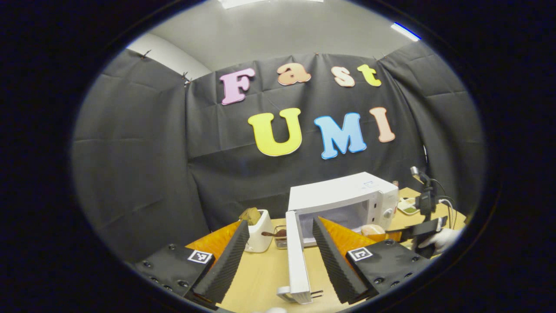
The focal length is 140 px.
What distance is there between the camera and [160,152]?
0.599 m

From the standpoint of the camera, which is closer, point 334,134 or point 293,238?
point 293,238

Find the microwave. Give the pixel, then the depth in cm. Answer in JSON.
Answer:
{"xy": [343, 198], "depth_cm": 44.0}

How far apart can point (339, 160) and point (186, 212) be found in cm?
105.7

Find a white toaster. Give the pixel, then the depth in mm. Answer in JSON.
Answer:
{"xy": [258, 234], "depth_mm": 492}

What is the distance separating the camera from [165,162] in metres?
0.624

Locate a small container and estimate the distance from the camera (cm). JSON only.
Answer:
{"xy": [280, 240], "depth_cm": 51.5}

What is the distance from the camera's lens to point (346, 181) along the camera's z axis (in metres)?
0.594

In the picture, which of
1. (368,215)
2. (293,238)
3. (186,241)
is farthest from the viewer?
(186,241)

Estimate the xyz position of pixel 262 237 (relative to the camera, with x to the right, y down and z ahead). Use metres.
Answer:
(-0.067, 0.386, 0.508)

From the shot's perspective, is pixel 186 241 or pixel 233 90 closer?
pixel 186 241

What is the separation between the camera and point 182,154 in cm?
76.2

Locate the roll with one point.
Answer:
(372, 229)

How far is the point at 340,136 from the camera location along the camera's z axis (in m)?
0.851

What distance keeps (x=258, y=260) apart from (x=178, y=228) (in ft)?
1.710

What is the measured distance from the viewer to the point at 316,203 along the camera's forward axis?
0.454 meters

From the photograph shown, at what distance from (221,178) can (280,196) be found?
398mm

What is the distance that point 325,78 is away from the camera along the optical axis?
0.870 meters

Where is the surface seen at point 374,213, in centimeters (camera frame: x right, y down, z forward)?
(39.7, 25.3, 42.5)

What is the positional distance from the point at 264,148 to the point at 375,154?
79.2 cm

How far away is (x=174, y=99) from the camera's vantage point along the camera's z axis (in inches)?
29.78
